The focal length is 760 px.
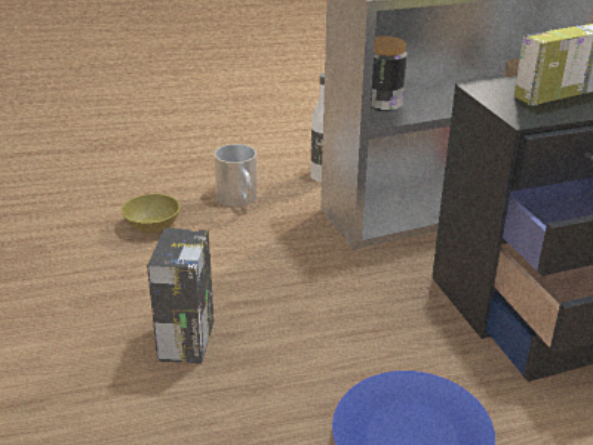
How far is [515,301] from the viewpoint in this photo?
1096 millimetres

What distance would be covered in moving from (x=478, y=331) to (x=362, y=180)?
1.084ft

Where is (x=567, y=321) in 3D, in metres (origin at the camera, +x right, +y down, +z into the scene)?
(0.361, 0.132, 0.988)

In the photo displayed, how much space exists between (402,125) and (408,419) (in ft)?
1.671

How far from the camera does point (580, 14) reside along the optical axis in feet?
4.445

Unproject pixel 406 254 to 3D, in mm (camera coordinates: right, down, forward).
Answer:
(205, 59, 1390)

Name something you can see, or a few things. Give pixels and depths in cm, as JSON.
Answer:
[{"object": "bowl", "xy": [151, 212], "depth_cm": 149.1}, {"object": "mug", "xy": [236, 175], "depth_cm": 149.4}, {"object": "plate", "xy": [414, 433], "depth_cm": 102.2}, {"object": "box", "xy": [570, 61], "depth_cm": 106.0}]

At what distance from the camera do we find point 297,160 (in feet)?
5.582

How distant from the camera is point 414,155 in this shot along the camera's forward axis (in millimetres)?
1541

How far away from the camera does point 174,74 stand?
2.133 meters

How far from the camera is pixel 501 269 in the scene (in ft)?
3.664

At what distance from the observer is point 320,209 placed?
152.2 centimetres

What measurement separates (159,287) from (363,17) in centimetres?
51.7

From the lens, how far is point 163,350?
1.138 m
